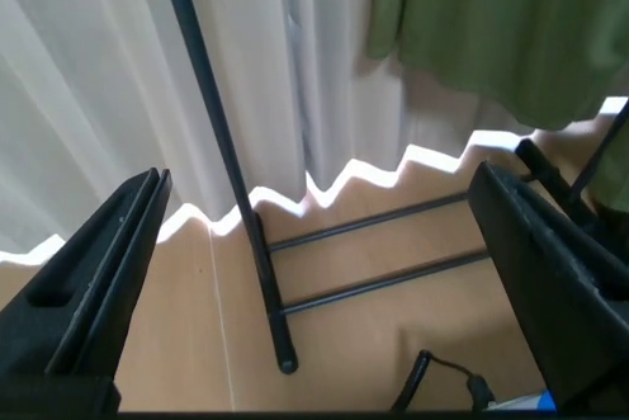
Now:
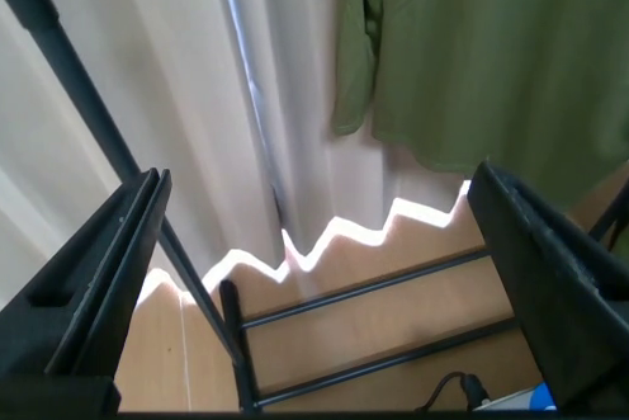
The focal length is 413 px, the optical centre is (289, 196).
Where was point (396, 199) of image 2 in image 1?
[409, 145]
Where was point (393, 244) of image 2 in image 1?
[405, 183]
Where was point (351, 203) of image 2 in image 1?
[369, 139]
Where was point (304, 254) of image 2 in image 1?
[324, 190]
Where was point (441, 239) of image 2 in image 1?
[450, 179]
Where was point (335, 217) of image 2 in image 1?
[353, 159]
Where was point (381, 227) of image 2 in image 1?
[395, 168]
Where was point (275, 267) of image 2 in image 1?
[297, 201]
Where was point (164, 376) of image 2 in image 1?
[197, 291]
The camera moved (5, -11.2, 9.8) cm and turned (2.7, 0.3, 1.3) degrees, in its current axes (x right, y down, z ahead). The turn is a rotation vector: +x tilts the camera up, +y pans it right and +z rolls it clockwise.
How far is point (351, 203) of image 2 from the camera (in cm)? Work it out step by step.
In image 1: (369, 139)
Lens distortion: small
Without the rotation = (369, 139) rotated by (-2.7, -0.3, -1.3) degrees = (365, 157)
Parallax in y = 157 - 203 = -46 px
Pixels from centre = 157 - 196 = -39 px
Depth = (focal length · move down - pixels from centre · move ahead) / parallax = (413 · (-11.2) - (-39) · 9.8) / (-46) = (-4625.6 - (-382.2)) / (-46) = -4243.4 / (-46) = 92.2 cm
